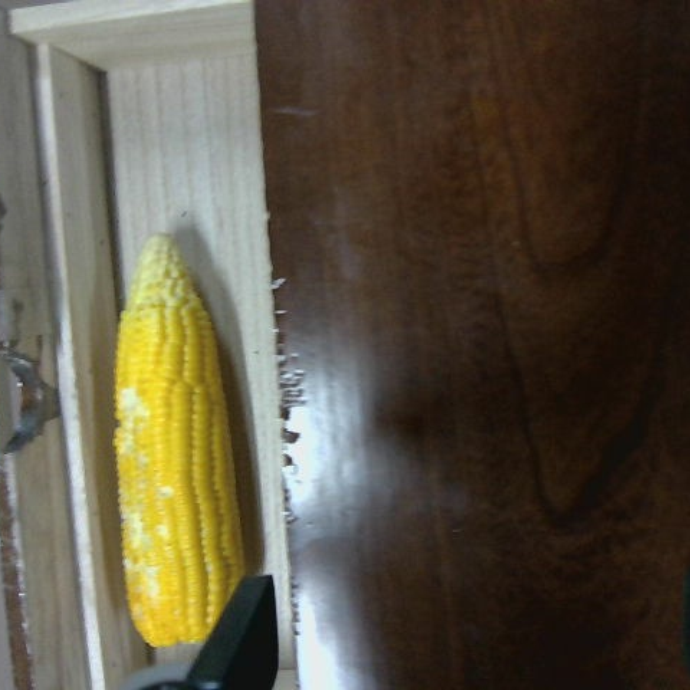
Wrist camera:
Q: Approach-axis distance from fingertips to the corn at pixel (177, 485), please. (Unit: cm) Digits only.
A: 12.5
